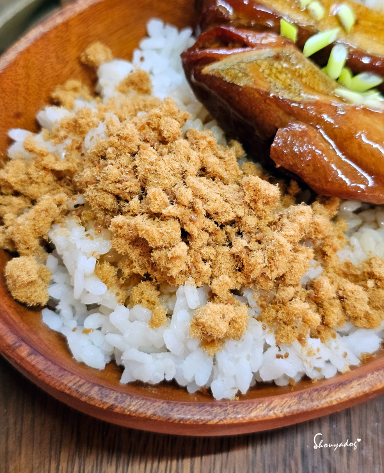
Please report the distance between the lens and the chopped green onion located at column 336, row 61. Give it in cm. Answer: 14 cm
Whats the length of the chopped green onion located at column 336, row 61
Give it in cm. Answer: 1 cm
